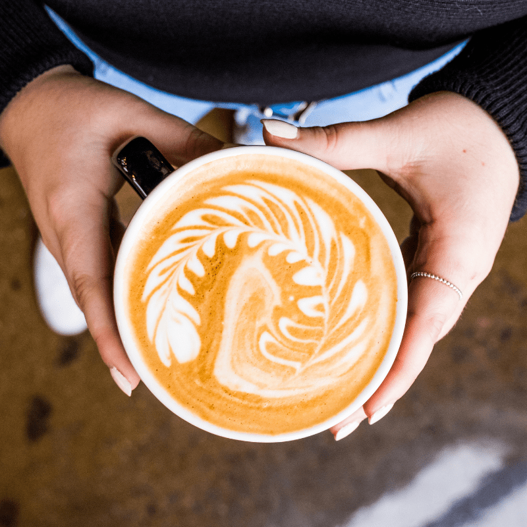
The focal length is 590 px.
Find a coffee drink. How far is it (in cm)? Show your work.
Location: (261, 294)
Edges: (219, 160), (302, 429)
Apparent size = √((302 − 219)² + (429 − 160)²) = 282 px
Physical size ≈ 10.5 cm
Distance = focal length × physical size ÷ apparent size = 590 × 10.5 ÷ 282 = 22.0 cm
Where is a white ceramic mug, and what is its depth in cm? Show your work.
Location: (165, 185)
Edges: (112, 159), (368, 396)
Apparent size = √((368 − 112)² + (396 − 159)²) = 349 px
Physical size ≈ 12.8 cm
Distance = focal length × physical size ÷ apparent size = 590 × 12.8 ÷ 349 = 21.6 cm
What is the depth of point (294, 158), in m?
0.217
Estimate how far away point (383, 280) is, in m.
0.220
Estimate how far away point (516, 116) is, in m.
0.248
